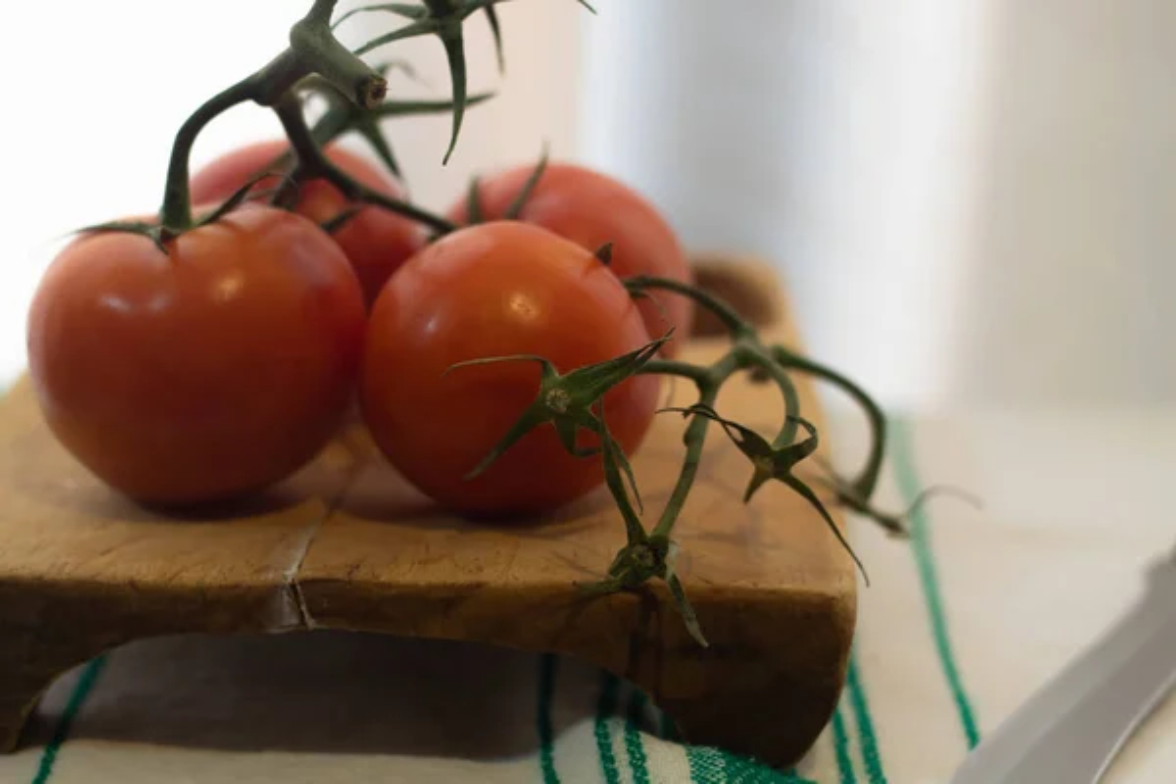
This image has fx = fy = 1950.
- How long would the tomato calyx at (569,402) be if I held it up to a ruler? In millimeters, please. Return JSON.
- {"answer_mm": 50}
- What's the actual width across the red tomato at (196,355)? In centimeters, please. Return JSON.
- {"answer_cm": 7.4}
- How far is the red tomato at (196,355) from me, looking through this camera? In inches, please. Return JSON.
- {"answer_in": 16.5}
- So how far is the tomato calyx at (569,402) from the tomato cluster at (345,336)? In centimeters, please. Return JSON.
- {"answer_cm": 7.2}
